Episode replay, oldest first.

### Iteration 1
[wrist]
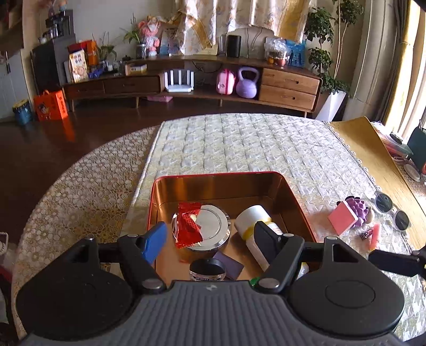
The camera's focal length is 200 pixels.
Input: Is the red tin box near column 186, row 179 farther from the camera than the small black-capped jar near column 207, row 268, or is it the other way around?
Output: red tin box
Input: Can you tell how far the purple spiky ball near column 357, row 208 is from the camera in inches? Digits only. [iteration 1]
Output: 10.1
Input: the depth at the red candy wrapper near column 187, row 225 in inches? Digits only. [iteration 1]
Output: 8.7

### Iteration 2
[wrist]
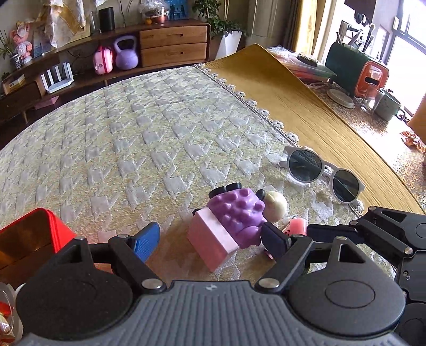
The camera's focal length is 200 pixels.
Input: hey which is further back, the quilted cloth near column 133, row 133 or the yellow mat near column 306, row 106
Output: yellow mat
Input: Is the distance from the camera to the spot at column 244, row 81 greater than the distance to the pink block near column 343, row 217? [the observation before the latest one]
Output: yes
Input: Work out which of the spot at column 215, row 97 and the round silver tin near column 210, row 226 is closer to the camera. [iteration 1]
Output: round silver tin near column 210, row 226
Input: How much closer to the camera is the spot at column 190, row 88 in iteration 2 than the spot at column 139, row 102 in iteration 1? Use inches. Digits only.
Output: 57.8
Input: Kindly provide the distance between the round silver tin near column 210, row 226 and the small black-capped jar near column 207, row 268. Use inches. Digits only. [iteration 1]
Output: 2.6
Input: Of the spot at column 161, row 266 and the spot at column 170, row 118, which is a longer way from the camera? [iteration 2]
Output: spot at column 170, row 118
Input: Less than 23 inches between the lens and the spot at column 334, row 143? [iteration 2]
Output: yes
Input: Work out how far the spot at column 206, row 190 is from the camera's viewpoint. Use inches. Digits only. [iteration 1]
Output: 11.4
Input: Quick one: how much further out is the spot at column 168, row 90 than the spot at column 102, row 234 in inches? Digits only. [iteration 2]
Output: 7.1
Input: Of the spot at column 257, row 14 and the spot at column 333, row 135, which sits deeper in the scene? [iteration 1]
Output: spot at column 257, row 14
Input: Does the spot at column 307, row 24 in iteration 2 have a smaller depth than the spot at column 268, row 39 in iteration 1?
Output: yes
